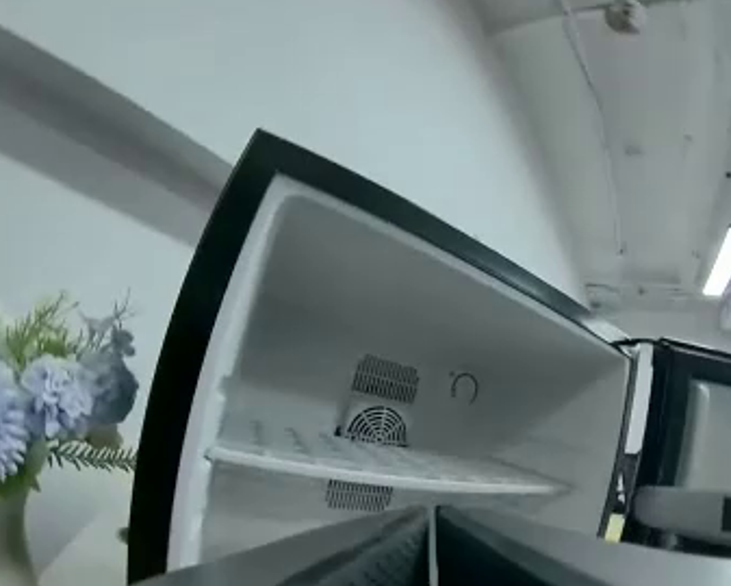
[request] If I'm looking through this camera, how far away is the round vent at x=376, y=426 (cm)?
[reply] 37.0 cm
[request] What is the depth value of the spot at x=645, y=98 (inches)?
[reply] 57.1 in
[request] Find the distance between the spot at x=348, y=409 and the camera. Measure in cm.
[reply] 36.8 cm
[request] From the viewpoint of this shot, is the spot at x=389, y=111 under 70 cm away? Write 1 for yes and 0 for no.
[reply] 0
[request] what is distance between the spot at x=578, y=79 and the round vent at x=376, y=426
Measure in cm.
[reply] 218.7 cm
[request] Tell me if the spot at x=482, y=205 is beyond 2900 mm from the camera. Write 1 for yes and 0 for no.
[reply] 0
